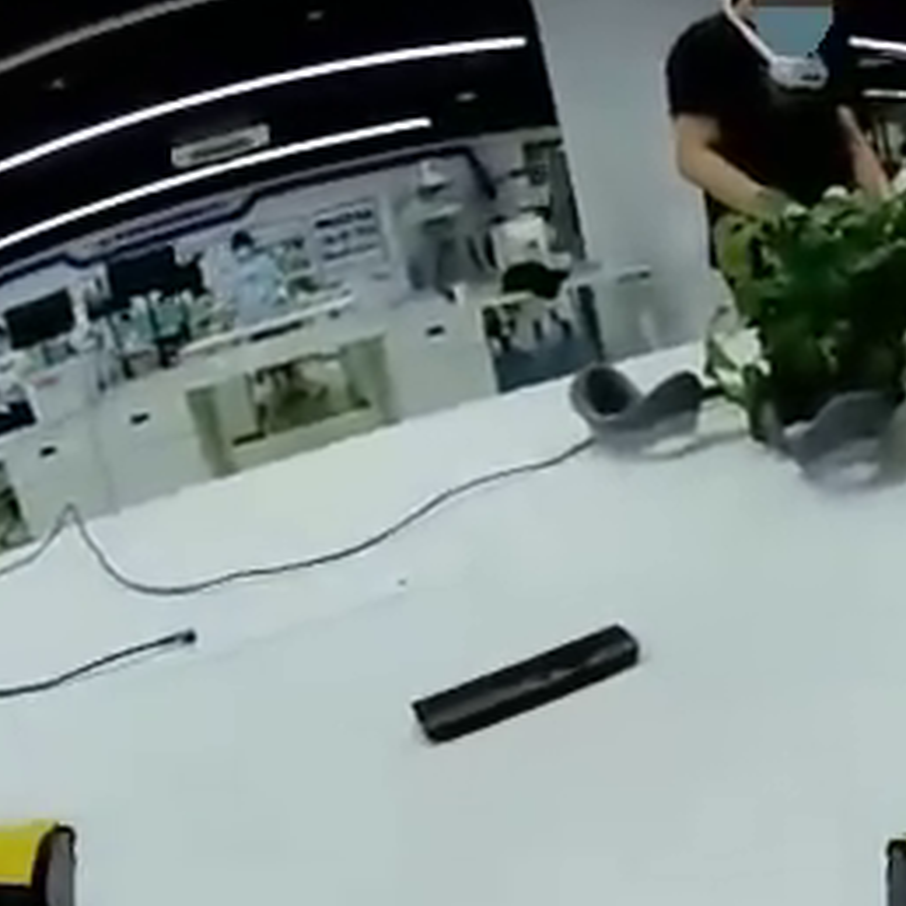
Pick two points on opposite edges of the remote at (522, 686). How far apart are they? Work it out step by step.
Real span ≈ 14.9 cm
Endpoints: (421, 726), (639, 641)
Apparent span = √((639 − 421)² + (726 − 641)²) = 234 px
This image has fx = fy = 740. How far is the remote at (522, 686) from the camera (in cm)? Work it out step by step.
Distance = focal length × real span / apparent span = 740 × 14.9 / 234 = 47.1 cm
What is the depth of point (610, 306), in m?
3.236
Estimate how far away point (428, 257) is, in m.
3.437
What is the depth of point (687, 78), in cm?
139.6
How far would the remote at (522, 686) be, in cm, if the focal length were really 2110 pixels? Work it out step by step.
Distance = focal length × real span / apparent span = 2110 × 14.9 / 234 = 134.4 cm
